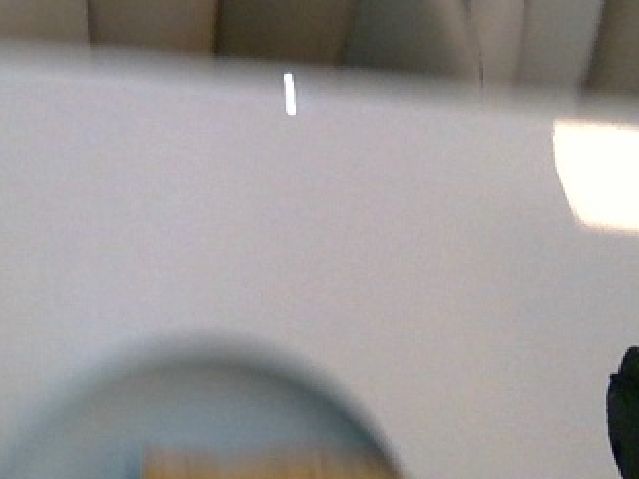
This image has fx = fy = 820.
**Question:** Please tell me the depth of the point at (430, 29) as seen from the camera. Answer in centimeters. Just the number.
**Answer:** 75.6

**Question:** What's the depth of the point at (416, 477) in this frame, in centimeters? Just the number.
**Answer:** 44.0

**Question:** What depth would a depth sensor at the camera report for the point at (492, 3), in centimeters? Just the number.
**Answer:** 80.2

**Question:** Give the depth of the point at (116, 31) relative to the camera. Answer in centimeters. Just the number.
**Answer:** 78.8

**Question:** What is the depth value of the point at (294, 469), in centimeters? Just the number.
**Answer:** 42.1

